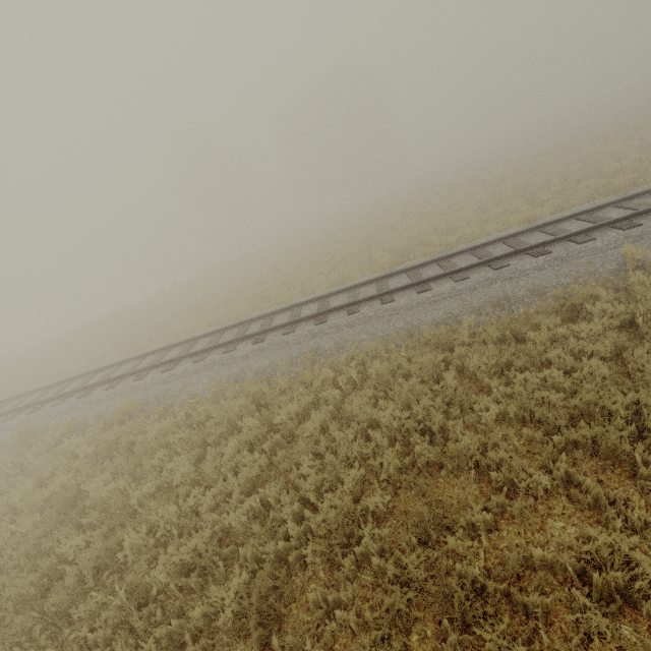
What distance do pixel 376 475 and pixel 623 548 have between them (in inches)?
121

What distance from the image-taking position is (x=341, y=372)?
328 inches

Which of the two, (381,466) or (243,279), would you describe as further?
(243,279)

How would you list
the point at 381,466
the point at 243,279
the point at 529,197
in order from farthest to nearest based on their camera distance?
the point at 243,279 → the point at 529,197 → the point at 381,466

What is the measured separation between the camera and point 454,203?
20891 mm

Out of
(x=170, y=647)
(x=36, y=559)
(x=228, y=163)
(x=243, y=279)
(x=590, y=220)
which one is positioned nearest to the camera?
(x=170, y=647)

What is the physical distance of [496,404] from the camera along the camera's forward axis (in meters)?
5.48

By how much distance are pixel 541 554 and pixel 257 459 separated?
4667 millimetres

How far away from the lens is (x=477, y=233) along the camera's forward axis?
12844 mm

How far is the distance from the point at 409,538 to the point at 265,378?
5.66 meters

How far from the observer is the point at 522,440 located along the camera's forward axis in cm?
506

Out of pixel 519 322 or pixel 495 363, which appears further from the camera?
pixel 519 322

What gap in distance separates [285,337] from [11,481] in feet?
28.2

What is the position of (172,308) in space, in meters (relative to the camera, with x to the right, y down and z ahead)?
(-10.23, -1.12, 21.75)

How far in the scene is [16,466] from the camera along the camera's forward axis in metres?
10.3

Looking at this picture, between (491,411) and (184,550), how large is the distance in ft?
16.8

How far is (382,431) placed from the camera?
624 centimetres

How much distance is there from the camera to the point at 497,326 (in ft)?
23.3

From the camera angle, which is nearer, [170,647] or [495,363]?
[170,647]

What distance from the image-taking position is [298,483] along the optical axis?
5.43 metres

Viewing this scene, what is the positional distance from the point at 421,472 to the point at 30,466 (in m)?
10.9
